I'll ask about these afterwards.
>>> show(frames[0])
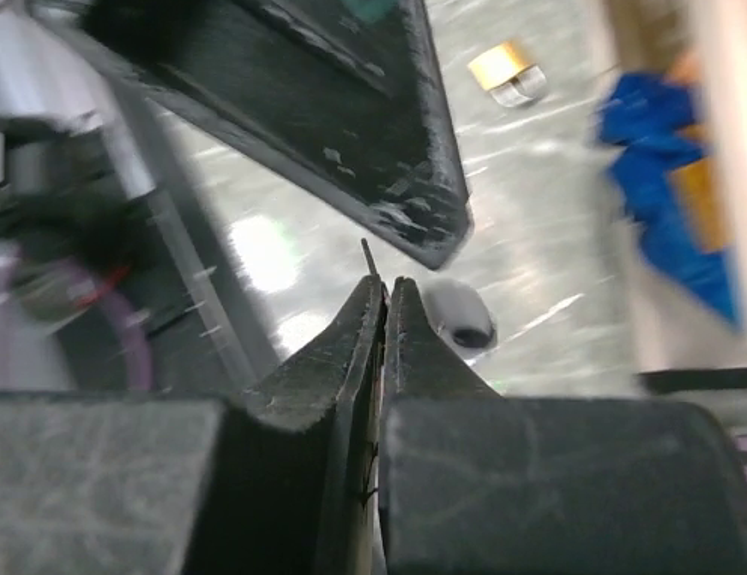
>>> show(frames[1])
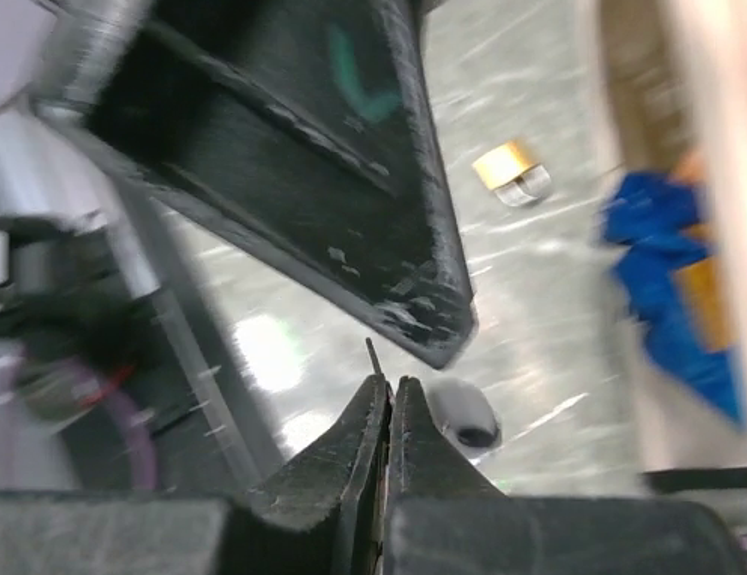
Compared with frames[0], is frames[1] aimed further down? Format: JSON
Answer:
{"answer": "no"}
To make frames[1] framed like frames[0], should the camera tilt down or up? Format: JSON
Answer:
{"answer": "down"}
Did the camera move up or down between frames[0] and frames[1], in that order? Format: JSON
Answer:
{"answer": "up"}
